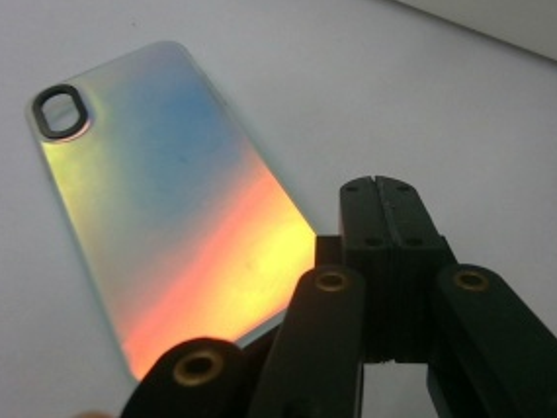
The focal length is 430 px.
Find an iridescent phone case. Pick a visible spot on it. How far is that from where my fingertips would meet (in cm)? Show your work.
Where the fingertips would meet: pixel (376, 212), depth ≈ 11.4 cm
Iridescent phone case: pixel (194, 235), depth ≈ 16.1 cm
Ahead = object depth - fingertip depth = 16.1 - 11.4 = 4.7 cm
Right of the fingertips ≈ -6.5 cm
Down from the fingertips ≈ 1.2 cm
Straight-line distance = sqrt(ahead^2 + right^2 + down^2) = sqrt(4.7^2 + (-6.5)^2 + 1.2^2) = 8.1 cm
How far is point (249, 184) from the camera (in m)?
0.173
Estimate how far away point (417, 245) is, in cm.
8.2
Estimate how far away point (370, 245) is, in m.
0.082
